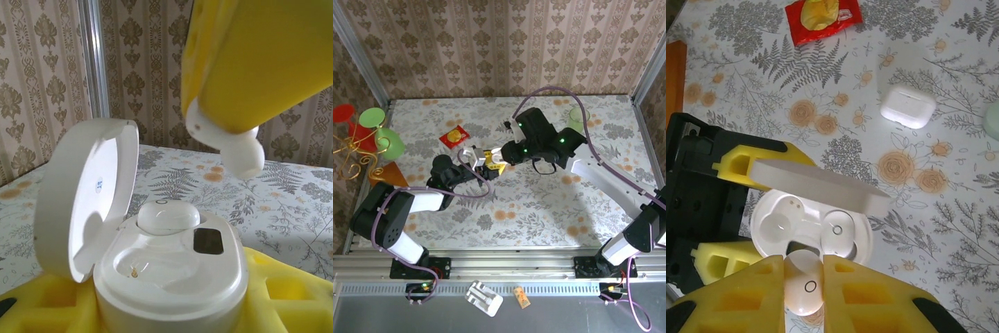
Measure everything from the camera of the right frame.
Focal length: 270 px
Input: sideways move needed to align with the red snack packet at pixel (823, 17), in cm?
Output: right by 3.6
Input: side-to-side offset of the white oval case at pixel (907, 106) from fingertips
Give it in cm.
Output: right by 12.5
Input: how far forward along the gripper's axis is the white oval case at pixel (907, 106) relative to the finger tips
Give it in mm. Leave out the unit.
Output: 241
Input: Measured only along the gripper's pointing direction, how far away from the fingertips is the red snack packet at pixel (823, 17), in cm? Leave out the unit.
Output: 37.0
